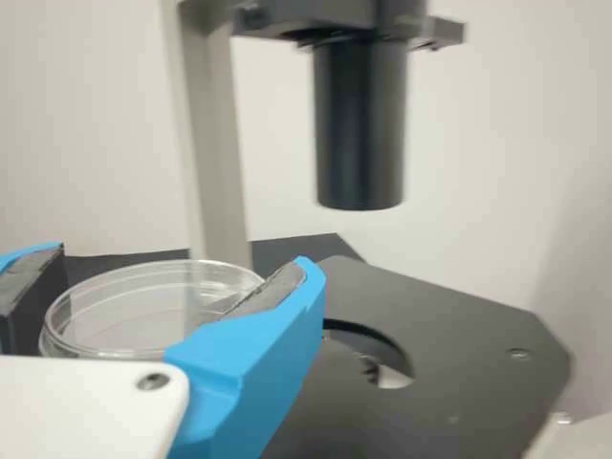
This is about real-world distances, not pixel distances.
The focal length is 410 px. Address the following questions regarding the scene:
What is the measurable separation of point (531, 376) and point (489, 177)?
83.8cm

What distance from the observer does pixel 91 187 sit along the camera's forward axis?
950mm

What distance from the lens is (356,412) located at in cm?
17.4

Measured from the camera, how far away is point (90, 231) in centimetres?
98.0

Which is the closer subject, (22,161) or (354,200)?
(354,200)

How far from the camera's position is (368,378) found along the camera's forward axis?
0.645ft

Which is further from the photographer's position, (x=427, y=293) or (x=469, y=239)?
(x=469, y=239)

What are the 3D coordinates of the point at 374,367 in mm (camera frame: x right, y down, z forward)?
(33, 69, 206)

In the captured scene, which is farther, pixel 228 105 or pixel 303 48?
pixel 228 105

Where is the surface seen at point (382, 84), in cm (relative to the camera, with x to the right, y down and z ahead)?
(3.3, -6.2, 17.9)

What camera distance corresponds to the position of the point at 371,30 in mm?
165

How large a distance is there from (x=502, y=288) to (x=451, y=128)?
42.3 centimetres

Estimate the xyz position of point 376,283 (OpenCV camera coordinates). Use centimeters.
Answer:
(4.9, 3.9, 29.5)

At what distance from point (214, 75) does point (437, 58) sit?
2.425 ft

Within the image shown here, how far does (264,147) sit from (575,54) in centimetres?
67.4

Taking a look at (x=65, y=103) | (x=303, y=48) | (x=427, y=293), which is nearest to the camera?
(x=303, y=48)

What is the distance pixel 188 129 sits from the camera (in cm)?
28.1

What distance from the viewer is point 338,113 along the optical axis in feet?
0.60

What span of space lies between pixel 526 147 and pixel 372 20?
2.908 ft

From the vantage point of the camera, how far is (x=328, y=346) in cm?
22.2

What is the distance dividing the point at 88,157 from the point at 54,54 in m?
0.21

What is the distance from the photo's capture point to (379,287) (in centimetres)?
28.9

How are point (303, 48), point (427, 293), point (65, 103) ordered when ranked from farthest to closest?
point (65, 103)
point (427, 293)
point (303, 48)
